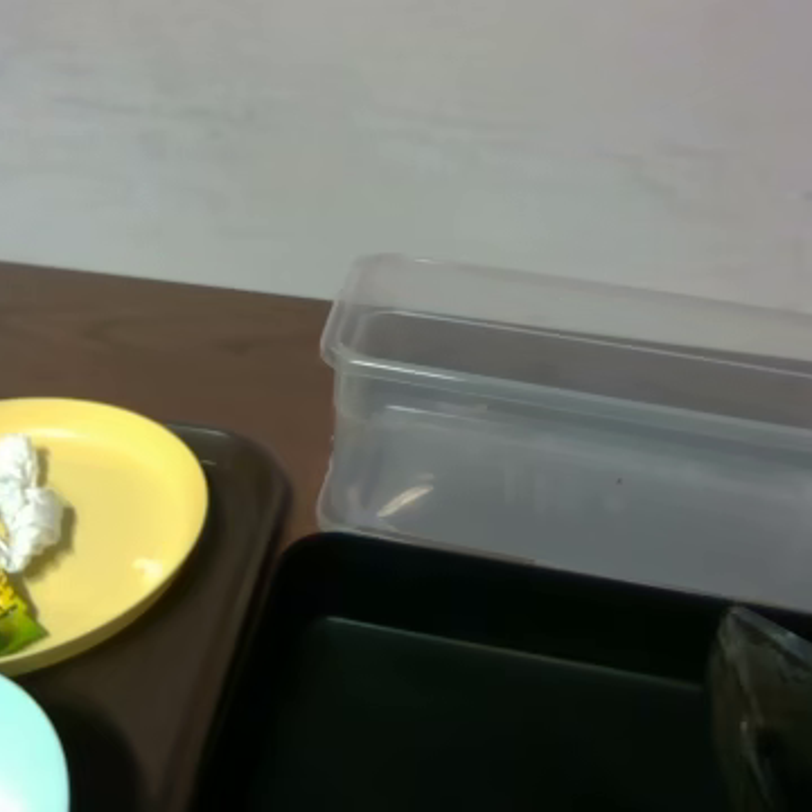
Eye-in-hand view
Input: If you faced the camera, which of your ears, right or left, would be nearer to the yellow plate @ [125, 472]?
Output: right
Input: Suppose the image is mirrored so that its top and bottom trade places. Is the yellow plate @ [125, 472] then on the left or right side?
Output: left
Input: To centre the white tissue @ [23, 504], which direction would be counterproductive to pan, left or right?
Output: right
